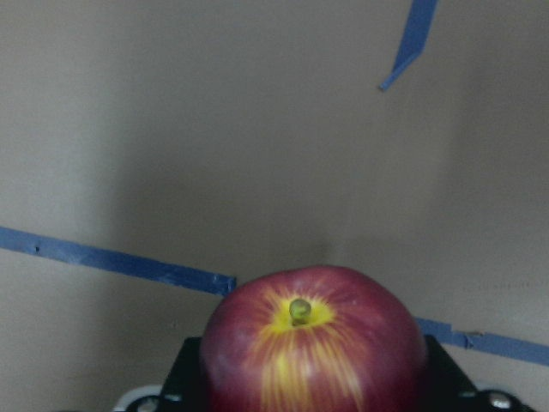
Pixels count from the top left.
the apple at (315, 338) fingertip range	5.4 centimetres
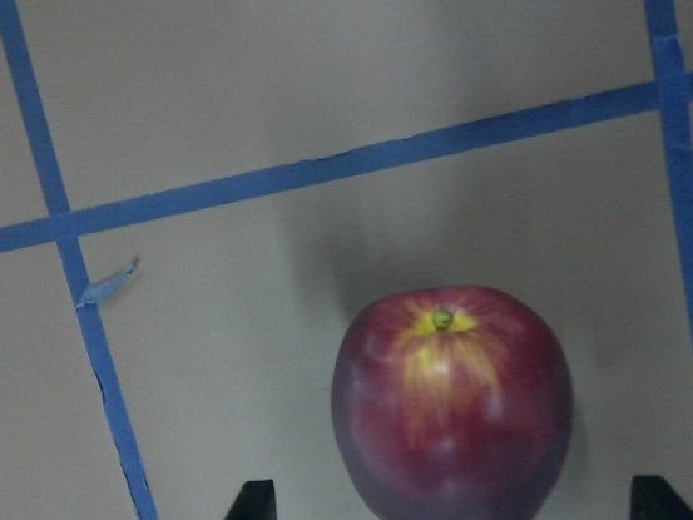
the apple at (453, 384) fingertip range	3.1 centimetres
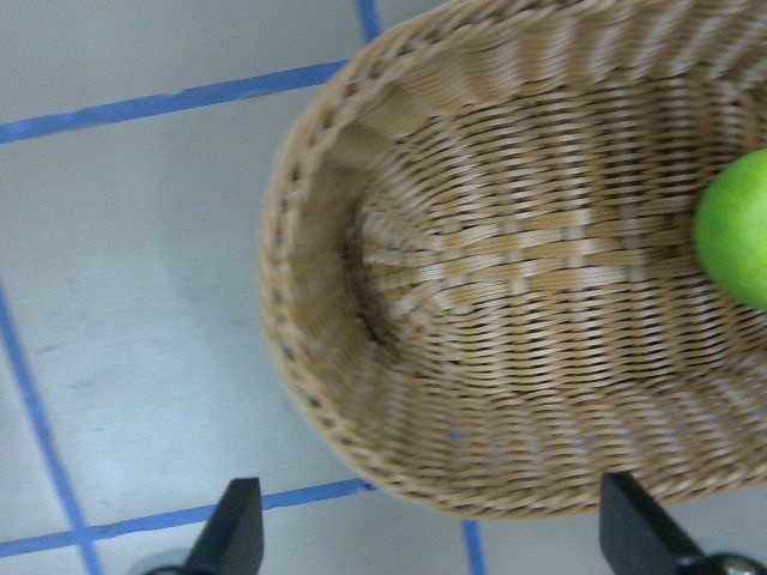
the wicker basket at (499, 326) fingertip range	16.1 centimetres
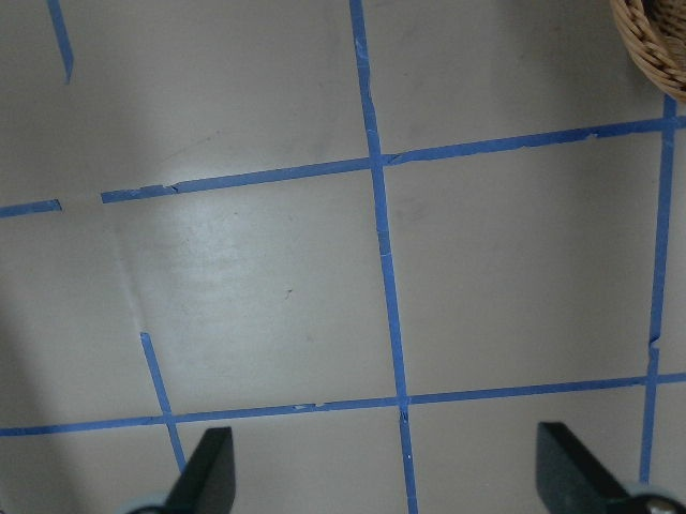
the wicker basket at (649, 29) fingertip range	31.5 centimetres
